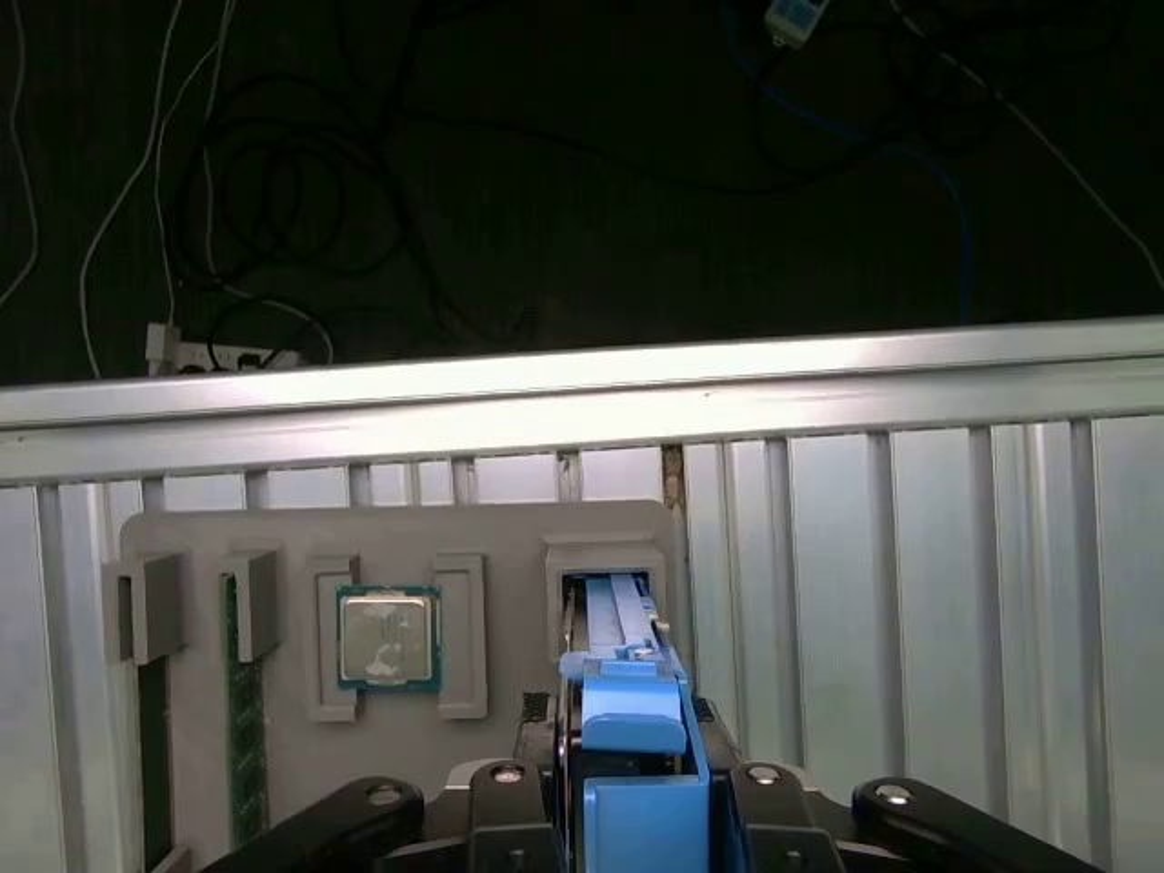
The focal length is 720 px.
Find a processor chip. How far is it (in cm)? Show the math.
Pixel: (390, 646)
Edge pixels: (388, 590), (388, 688)
Size in the image = 688 - 590 = 98 px
Actual size ≈ 3.5 cm
Depth = focal length × actual size / size in the image = 720 × 3.5 / 98 = 25.7 cm
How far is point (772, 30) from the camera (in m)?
1.09
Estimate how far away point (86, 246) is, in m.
1.12
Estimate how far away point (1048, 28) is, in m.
1.09
